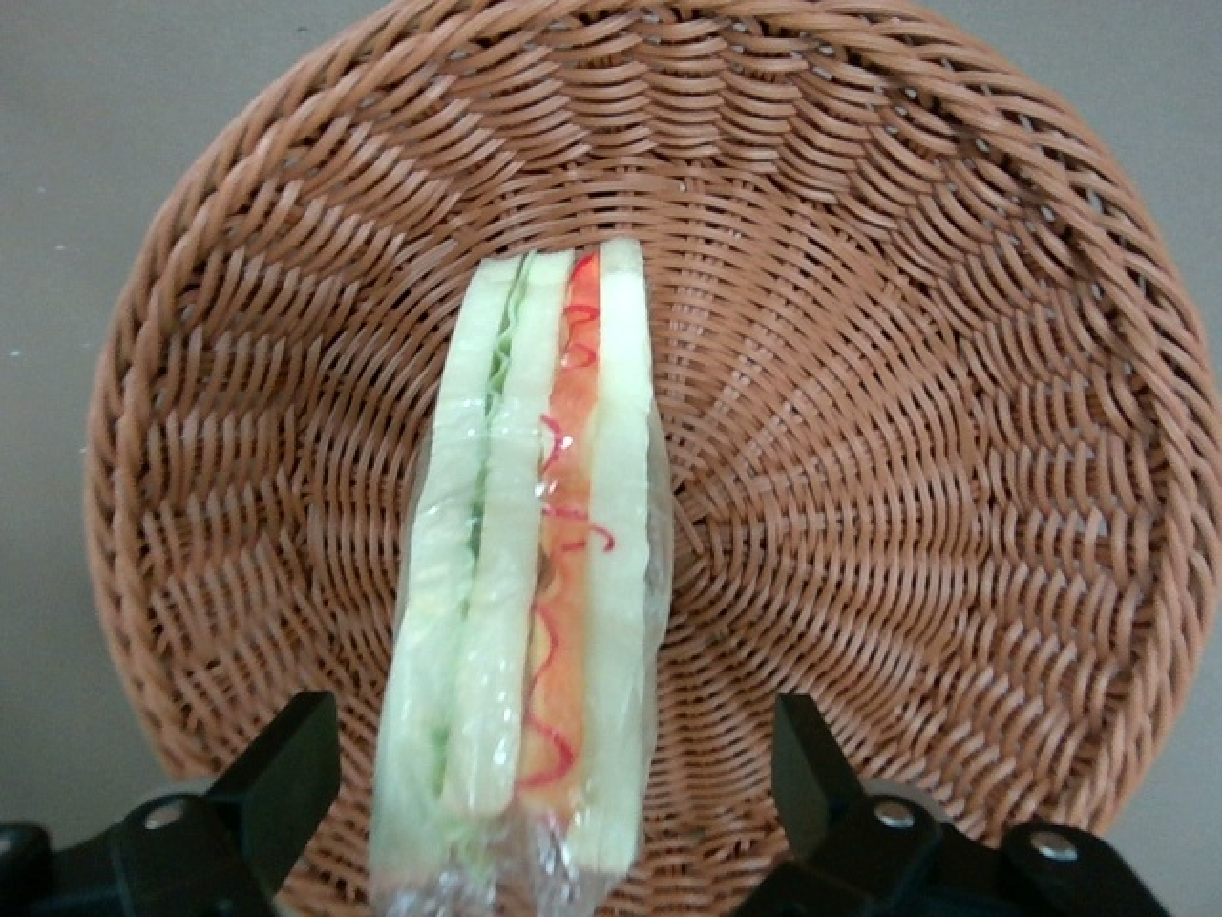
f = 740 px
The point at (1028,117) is 6 centimetres above the table.
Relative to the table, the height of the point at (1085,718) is 5 centimetres.
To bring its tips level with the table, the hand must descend 9 centimetres.
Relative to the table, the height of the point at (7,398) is 0 centimetres.
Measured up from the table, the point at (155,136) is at 0 centimetres.
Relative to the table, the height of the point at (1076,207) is 6 centimetres.
